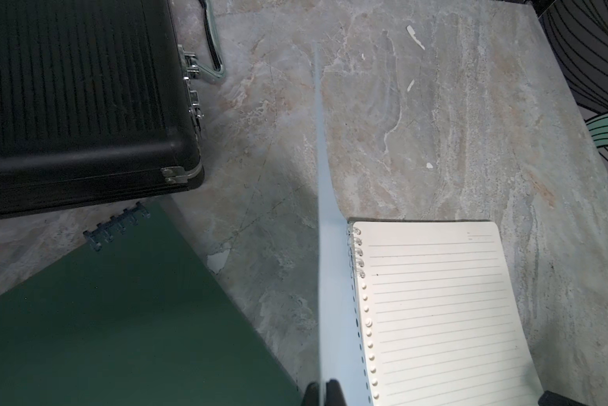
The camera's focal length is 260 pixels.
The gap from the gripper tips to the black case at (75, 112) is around 0.206 meters.
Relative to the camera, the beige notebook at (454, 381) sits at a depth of 0.243 meters.
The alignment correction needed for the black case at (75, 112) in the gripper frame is 0.152 meters to the left and 0.080 meters up.
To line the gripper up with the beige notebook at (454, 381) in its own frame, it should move 0.121 meters to the right and 0.131 meters down.
